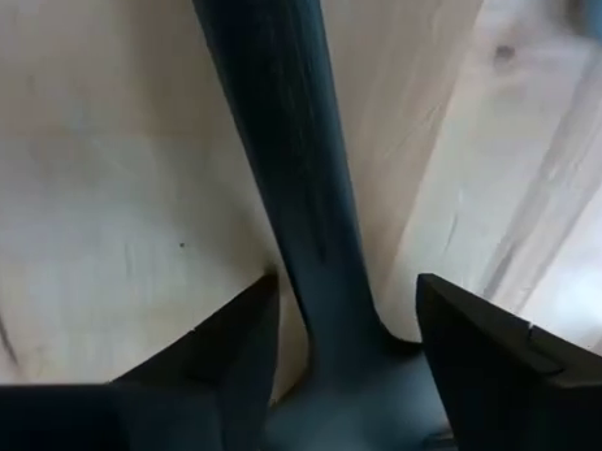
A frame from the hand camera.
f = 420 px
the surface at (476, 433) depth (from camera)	3 inches
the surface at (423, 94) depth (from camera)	3 inches
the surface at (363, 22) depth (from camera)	3 inches
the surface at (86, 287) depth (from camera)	4 inches
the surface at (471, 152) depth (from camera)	4 inches
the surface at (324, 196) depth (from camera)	3 inches
